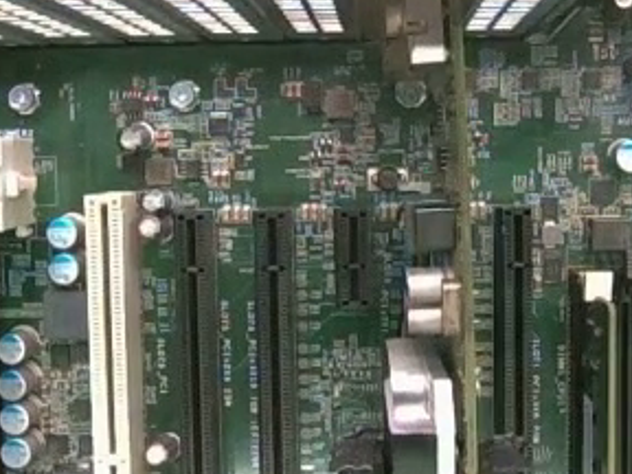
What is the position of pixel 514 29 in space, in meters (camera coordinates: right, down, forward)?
(0.048, -0.051, 0.206)

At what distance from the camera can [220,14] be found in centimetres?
18.3

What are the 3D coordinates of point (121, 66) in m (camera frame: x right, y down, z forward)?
(-0.050, -0.044, 0.227)

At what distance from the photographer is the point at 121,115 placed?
8.99 inches

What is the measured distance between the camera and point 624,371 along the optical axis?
0.219 metres

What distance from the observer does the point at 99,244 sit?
21.7 cm

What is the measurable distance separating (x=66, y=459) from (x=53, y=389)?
0.019 metres

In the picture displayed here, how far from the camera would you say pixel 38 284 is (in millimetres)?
233

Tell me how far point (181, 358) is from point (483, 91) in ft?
0.345

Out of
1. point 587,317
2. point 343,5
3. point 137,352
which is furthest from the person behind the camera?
point 137,352

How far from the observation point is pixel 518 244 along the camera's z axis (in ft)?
0.709

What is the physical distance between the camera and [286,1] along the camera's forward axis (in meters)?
0.169

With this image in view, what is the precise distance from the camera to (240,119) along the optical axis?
22.6cm

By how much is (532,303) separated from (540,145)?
0.135 ft

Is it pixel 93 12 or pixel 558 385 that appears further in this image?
pixel 558 385

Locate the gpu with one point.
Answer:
(435, 391)

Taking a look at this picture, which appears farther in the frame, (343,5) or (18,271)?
(18,271)

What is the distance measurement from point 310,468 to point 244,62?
0.354 feet
